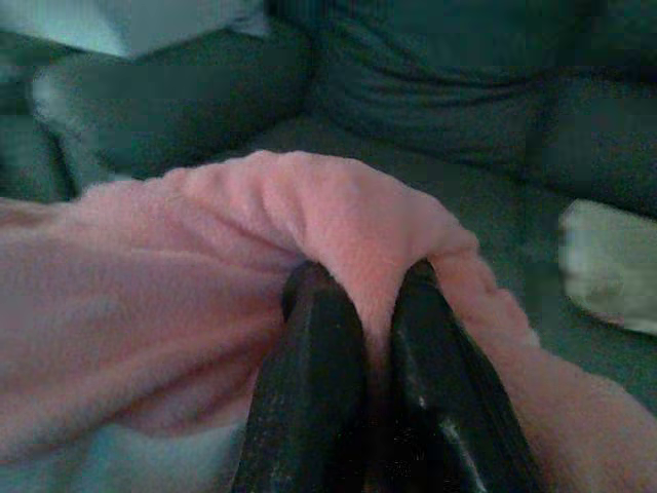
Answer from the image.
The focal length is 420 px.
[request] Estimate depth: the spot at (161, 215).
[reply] 10.5 cm
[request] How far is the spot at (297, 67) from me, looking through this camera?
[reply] 85.1 cm
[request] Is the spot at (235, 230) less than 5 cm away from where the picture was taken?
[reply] no
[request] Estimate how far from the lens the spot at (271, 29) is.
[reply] 83.0 cm
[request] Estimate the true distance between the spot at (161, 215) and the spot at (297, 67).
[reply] 82.4 cm
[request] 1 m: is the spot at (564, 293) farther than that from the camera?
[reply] no
